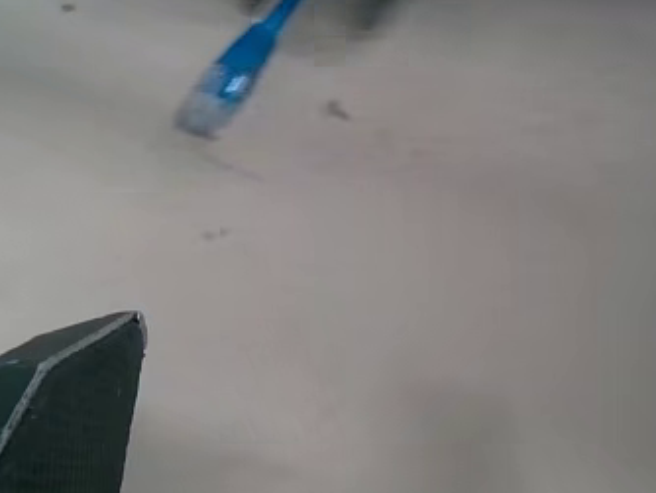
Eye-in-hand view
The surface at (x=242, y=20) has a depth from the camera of 8.2 inches.
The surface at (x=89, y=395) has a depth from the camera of 3.2 inches.
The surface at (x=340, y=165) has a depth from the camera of 7.0 inches.
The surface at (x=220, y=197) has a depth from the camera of 6.8 inches.
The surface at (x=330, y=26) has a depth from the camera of 8.1 inches.
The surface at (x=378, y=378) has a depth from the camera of 5.7 inches.
